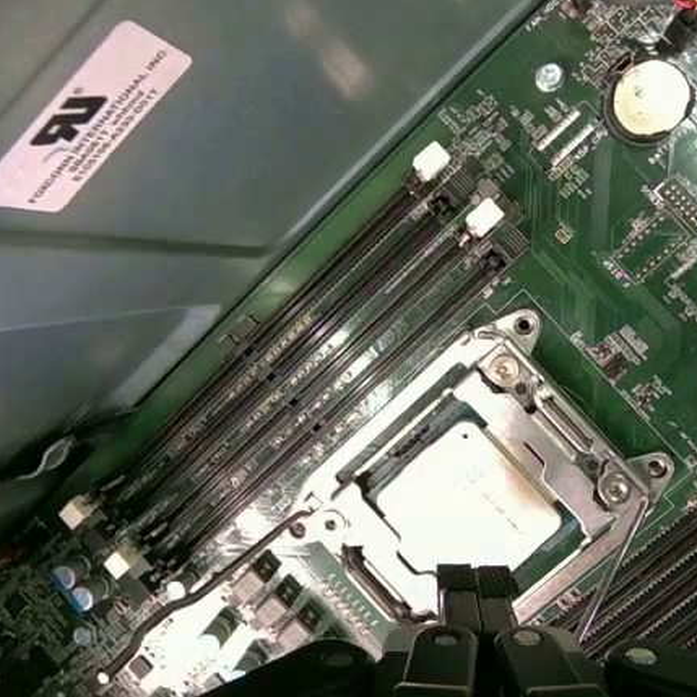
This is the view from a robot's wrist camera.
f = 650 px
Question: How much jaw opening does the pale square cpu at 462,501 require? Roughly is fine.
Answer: 4cm.

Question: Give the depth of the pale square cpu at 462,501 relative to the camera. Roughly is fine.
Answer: 18cm.

